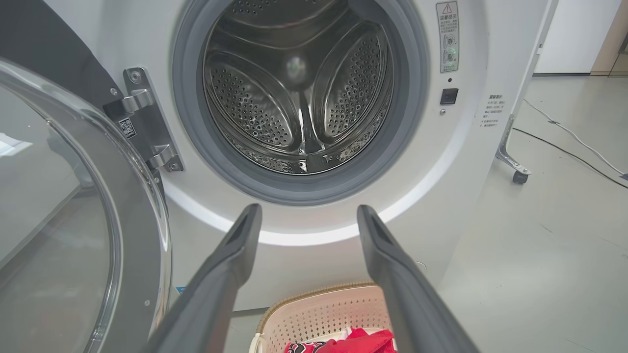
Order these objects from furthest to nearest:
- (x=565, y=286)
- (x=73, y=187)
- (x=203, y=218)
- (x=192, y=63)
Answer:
(x=565, y=286)
(x=203, y=218)
(x=192, y=63)
(x=73, y=187)

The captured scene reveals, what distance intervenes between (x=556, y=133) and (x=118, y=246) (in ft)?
6.389

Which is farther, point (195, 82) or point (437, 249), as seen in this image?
point (437, 249)

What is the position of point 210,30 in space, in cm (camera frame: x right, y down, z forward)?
(-11.4, -15.6, 25.6)

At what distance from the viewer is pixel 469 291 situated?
0.554 metres

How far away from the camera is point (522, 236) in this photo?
69.4 centimetres

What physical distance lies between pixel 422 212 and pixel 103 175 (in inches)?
16.64

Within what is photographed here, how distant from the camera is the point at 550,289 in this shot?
21.60 inches

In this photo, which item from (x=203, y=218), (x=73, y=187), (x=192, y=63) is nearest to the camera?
(x=73, y=187)

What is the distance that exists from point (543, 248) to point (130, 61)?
1.004 m

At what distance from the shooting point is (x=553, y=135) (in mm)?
1291

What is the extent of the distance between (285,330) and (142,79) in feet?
1.486

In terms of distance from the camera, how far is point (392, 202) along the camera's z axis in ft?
1.330

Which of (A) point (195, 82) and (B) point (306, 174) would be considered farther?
(B) point (306, 174)

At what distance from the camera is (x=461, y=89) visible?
31.3 centimetres

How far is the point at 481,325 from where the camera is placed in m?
0.488

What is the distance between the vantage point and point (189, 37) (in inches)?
10.06

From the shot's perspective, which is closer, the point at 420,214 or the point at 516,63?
the point at 516,63

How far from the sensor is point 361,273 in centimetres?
47.5

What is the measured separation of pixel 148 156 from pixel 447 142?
0.400 m

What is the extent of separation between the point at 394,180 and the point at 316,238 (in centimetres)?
16.6

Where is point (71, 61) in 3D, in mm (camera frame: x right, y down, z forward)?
(-202, -93, 186)

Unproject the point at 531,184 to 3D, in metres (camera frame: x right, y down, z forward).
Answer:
(0.852, 0.044, 0.914)
